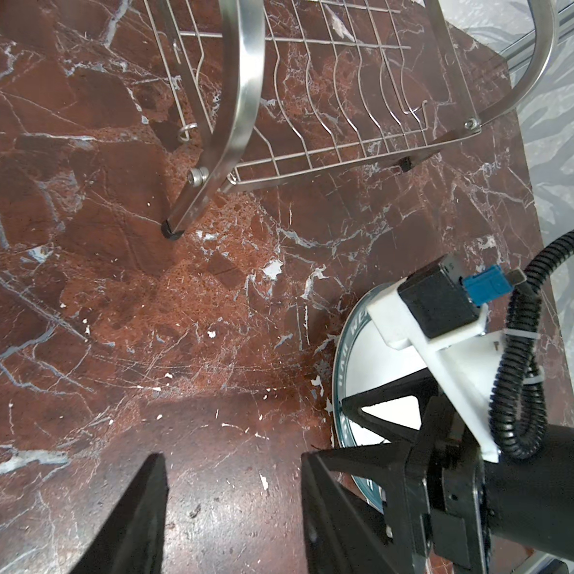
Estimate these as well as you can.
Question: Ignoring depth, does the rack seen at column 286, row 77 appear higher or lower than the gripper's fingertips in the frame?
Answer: The rack seen at column 286, row 77 is higher in the frame.

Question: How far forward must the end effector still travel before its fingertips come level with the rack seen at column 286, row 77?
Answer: The rack seen at column 286, row 77 is 31.6 cm ahead.

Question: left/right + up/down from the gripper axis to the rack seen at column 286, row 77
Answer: The gripper should go 5.3 cm to the right and 11.8 cm up.

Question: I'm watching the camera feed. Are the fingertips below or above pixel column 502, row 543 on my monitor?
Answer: In the picture, the fingertips are above pixel column 502, row 543.

